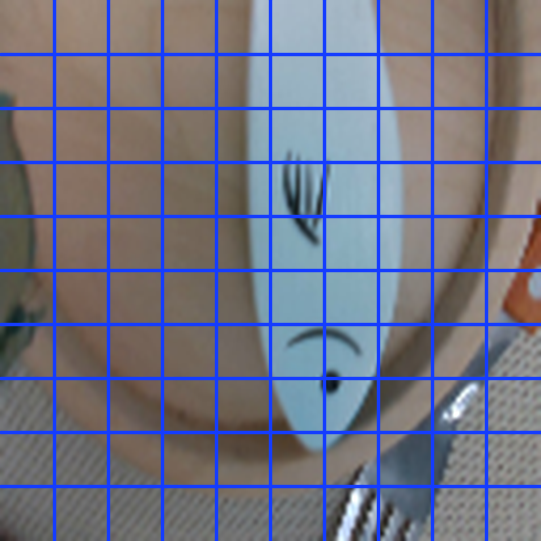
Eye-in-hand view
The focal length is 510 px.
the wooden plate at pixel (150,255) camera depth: 10.8 centimetres
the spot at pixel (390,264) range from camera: 9.4 centimetres
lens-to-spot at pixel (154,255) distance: 10.8 centimetres
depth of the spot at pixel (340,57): 8.5 centimetres
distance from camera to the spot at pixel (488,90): 10.3 centimetres
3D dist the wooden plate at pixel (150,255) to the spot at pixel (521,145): 7.6 centimetres
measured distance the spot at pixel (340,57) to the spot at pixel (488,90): 3.7 centimetres
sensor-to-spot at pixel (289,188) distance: 8.9 centimetres
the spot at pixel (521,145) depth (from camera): 10.2 centimetres
